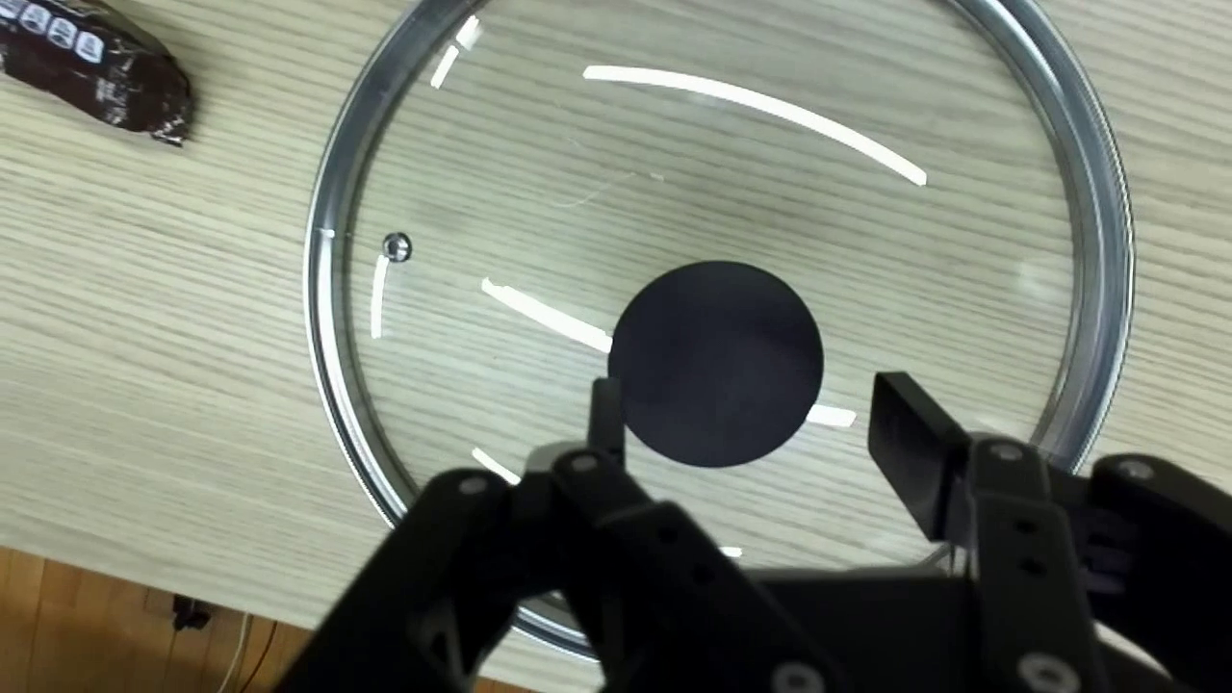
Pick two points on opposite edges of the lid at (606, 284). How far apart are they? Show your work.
True size: about 28.7 cm
Edge pixels: (307, 284), (1129, 284)
Size in the image = 1129 - 307 = 822 px
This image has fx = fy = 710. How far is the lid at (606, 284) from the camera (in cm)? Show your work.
Depth = focal length * true size / size in the image = 710 * 28.7 / 822 = 24.8 cm
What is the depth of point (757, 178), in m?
0.25
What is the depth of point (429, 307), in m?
0.26
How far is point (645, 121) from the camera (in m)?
0.24
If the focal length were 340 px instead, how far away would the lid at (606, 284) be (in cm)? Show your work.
Depth = focal length * true size / size in the image = 340 * 28.7 / 822 = 11.9 cm
